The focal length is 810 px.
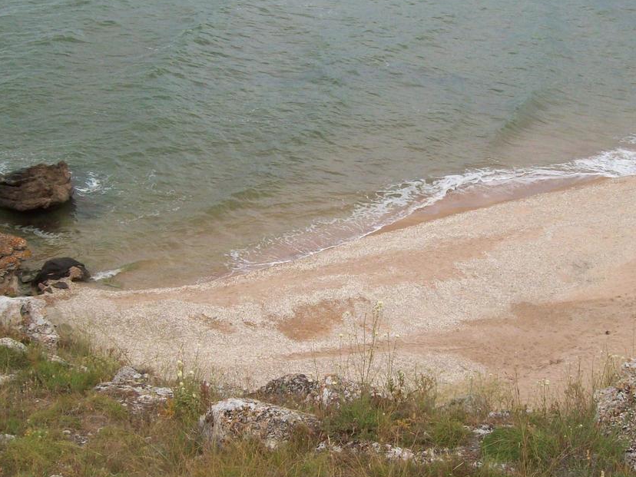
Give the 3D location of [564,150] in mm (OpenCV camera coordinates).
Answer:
(7282, -2613, 23752)

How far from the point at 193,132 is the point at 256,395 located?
49.6ft

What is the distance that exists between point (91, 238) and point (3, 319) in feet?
27.2

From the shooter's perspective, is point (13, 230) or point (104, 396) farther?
point (13, 230)

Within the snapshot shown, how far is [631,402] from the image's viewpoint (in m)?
7.21

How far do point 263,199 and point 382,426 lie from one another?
13.7 meters

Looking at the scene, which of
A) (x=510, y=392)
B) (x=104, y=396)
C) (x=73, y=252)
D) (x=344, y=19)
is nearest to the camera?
(x=104, y=396)

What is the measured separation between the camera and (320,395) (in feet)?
26.7

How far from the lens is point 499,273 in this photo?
17305 millimetres

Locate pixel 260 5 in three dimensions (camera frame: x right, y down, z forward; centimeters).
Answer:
(-214, -864, 3043)

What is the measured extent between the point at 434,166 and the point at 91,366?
14.8m

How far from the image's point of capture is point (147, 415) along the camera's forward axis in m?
8.16

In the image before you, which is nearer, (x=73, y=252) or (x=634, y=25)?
(x=73, y=252)

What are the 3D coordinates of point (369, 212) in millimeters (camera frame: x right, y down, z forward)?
(1294, -658, 20439)

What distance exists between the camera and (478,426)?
783cm

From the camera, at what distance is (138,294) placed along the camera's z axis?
1650 centimetres

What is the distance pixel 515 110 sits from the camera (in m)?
25.2

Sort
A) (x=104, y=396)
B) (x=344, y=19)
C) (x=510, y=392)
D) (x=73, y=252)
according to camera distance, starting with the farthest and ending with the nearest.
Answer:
(x=344, y=19) → (x=73, y=252) → (x=510, y=392) → (x=104, y=396)

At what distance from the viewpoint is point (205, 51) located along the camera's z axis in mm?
26978

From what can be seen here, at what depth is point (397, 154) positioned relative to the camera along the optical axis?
2296 cm

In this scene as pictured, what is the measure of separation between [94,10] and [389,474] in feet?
84.1

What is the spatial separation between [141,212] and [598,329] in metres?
10.9

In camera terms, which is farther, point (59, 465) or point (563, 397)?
point (563, 397)
